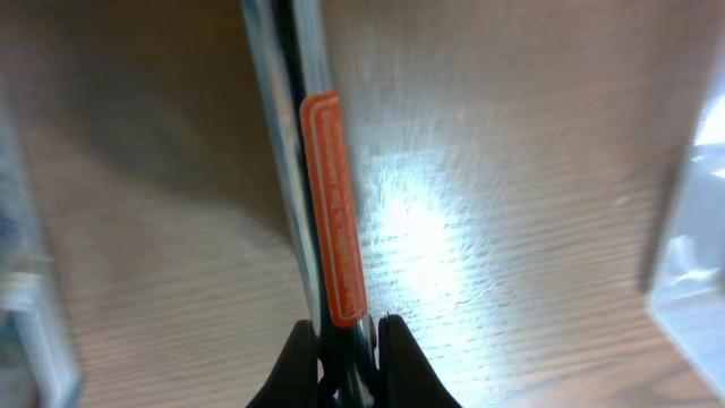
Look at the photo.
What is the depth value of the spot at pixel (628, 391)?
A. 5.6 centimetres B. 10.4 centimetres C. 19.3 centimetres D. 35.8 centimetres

C

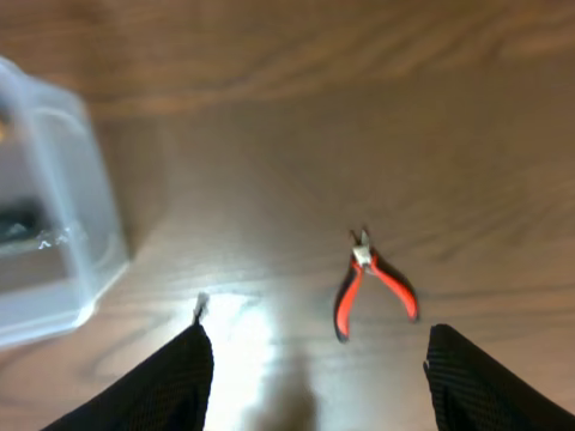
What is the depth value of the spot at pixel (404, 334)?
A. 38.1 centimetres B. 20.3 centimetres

A

